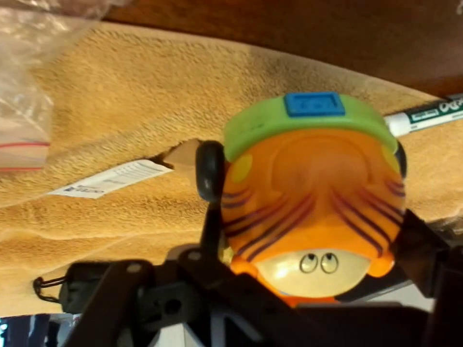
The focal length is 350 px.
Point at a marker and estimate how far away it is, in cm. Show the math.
Pixel: (453, 110)
Edges: (452, 95), (458, 119)
Size in the image = sqrt((458 - 452)^2 + (119 - 95)^2) = 25 px
Physical size: about 2.1 cm
Depth = focal length * physical size / size in the image = 350 * 2.1 / 25 = 29.4 cm
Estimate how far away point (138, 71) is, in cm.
20.8
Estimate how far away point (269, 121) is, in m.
0.148
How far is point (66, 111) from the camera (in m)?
0.221
